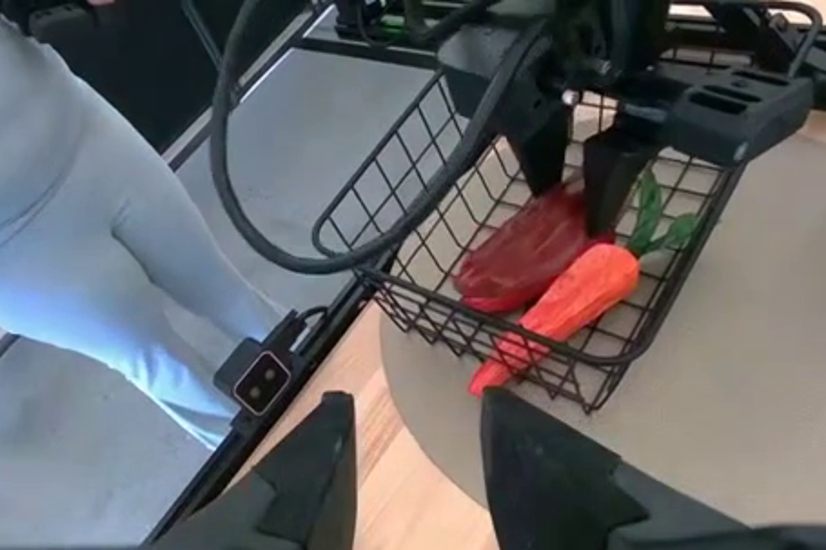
gripper tip distance to the orange carrot located at (598,282):
33 cm.
